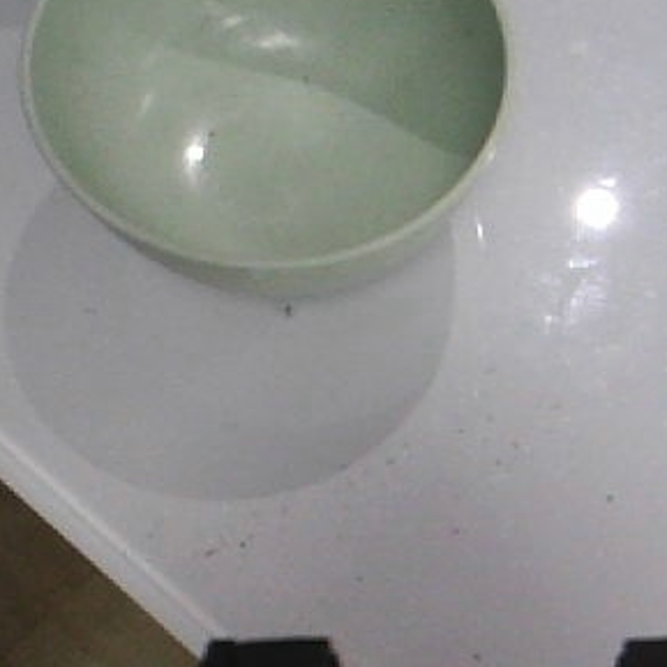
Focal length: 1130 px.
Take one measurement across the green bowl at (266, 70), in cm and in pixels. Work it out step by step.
Actual span: about 12.8 cm
Edges: (24, 92), (501, 92)
Apparent span = 501 - 24 = 477 px
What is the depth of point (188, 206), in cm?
35.2
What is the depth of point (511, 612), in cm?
32.2
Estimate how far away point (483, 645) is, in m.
0.318
